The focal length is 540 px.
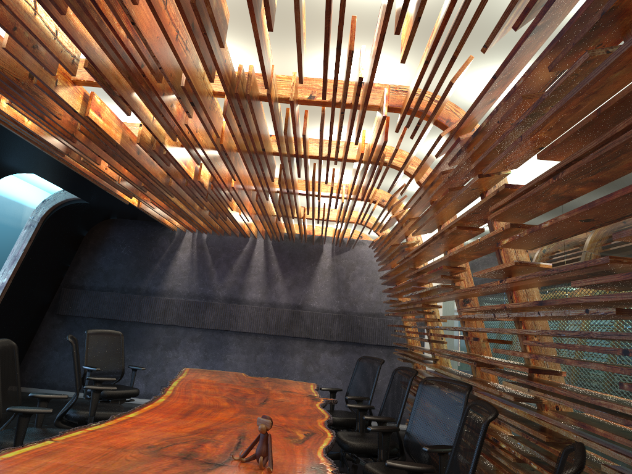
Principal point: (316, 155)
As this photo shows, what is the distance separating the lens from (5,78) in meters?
3.62

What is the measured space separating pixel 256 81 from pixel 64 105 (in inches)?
59.5

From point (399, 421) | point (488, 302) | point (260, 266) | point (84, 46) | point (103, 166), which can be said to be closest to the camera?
point (84, 46)

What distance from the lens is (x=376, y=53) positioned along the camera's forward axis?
279 centimetres

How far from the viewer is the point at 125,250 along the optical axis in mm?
9846

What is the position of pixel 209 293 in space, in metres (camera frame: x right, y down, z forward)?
(-1.89, 2.45, 9.63)

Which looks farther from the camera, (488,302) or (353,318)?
(353,318)

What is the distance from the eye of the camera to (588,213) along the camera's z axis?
2153mm

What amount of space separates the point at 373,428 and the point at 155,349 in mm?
6124

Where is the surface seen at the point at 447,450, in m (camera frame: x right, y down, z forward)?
(0.92, 2.06, 3.78)

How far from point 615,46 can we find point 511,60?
572 mm

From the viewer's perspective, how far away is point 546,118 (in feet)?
7.59

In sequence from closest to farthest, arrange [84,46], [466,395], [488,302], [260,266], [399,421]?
[84,46] < [466,395] < [399,421] < [488,302] < [260,266]

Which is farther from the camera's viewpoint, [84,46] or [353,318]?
[353,318]

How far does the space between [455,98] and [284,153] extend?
63.0 inches

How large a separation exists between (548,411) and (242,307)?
732cm

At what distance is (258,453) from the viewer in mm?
2877

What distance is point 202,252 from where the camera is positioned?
9.84 metres

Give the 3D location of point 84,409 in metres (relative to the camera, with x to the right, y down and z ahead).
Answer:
(-2.20, 2.41, 5.15)

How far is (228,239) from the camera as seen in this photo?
992 centimetres

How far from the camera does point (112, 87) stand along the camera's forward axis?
3541 mm

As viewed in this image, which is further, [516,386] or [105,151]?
[105,151]

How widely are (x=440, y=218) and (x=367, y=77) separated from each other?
1.78 metres
